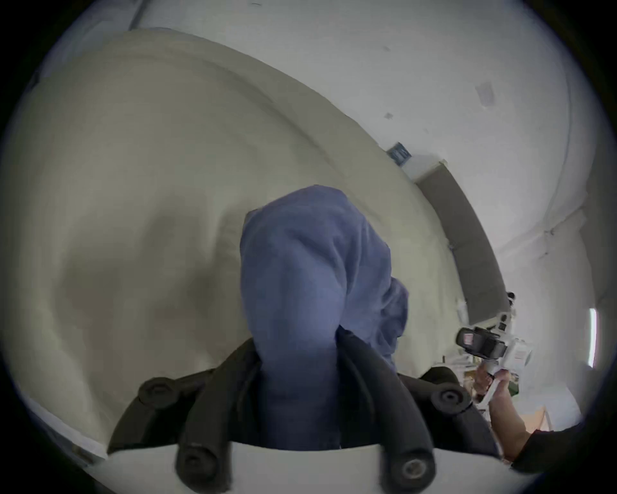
What's the depth to the point at (407, 152), in cm?
110.5 cm
What's the depth to the point at (432, 112), in cm?
78.9 cm
What's the depth to the point at (293, 111), in cm?
36.2 cm
What's the depth to the point at (432, 230), in cm?
80.9 cm
What's the depth to the point at (159, 295), in cm?
10.0 cm
What's the depth to the point at (198, 215), in cm?
14.0 cm
